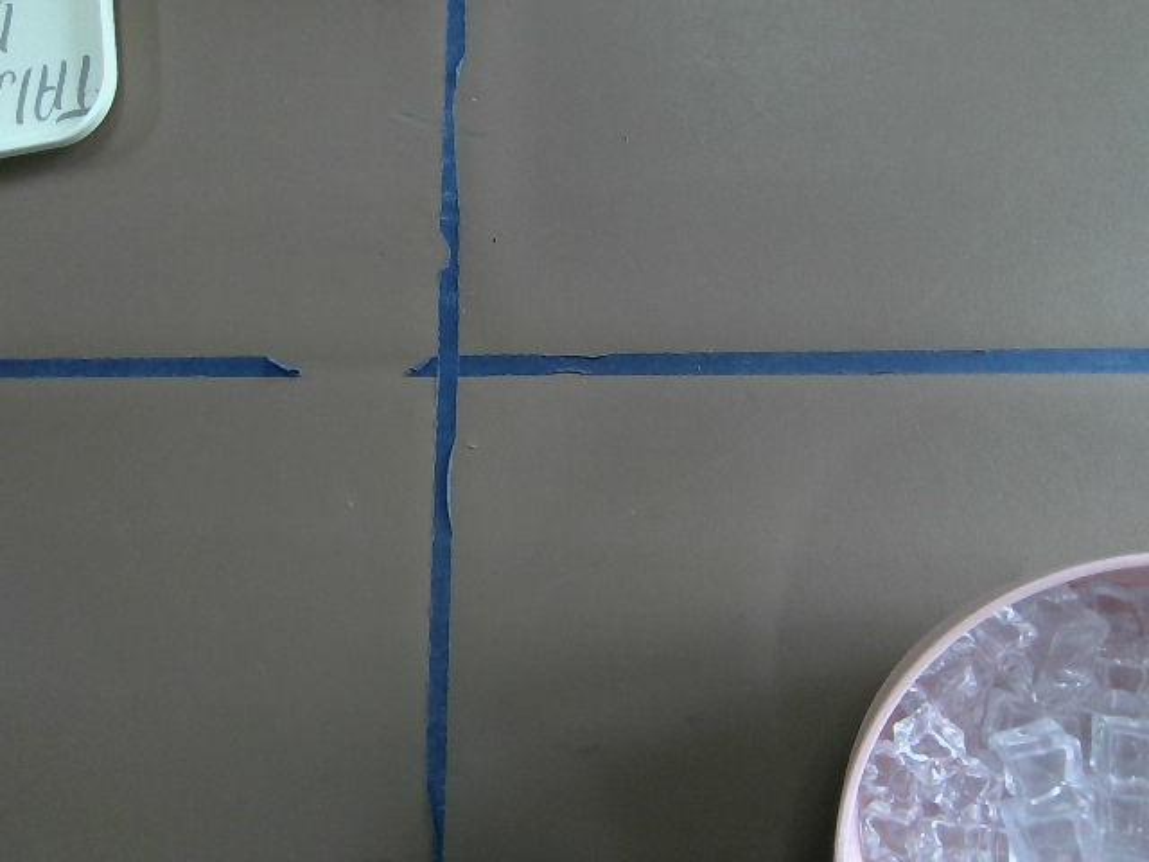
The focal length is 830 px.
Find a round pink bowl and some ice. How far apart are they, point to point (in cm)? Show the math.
Round pink bowl: pixel (1119, 566), depth ≈ 24.5 cm
Ice: pixel (1038, 755), depth ≈ 28.6 cm
Gap in the image plane ≈ 7.2 cm
Depth gap = 28.6 - 24.5 = 4.1 cm
Distance = √(gap in the image plane² + depth gap²) = √(7.2² + 4.1²) = 8.3 cm
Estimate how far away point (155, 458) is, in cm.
40.9
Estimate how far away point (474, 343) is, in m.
0.383
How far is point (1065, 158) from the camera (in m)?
0.340
